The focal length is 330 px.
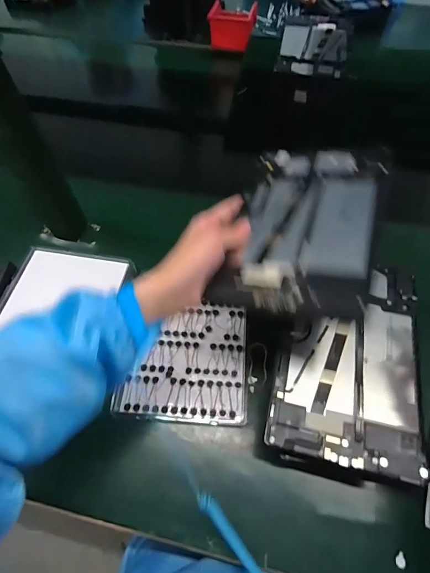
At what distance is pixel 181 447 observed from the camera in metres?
0.394

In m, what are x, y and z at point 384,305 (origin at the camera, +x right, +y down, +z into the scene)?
(0.205, 0.023, 0.399)

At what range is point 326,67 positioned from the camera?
0.648m

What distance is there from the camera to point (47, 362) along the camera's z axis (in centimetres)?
27.3

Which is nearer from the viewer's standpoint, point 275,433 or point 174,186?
point 275,433

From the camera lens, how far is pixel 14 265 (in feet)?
1.654

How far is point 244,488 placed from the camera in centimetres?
37.1

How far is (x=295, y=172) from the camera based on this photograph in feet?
1.323

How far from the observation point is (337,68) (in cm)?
64.3

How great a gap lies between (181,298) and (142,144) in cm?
73.3

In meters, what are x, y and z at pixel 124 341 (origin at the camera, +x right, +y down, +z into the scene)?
(-0.082, 0.050, 0.297)

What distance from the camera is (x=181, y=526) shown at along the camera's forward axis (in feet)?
1.184

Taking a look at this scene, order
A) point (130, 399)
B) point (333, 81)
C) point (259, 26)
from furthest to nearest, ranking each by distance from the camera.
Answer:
point (259, 26)
point (333, 81)
point (130, 399)

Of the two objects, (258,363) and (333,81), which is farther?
(333,81)

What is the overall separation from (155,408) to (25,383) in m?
0.182

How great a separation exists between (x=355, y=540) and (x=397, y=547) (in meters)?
0.046

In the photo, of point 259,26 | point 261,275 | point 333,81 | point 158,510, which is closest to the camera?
point 261,275

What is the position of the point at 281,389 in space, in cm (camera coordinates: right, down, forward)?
(7.0, 10.9, 35.0)

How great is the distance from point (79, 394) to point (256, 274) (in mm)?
198

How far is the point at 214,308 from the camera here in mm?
480

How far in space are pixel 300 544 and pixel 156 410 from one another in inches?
8.21

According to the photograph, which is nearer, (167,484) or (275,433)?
(275,433)

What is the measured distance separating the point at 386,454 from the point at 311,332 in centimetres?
13.7
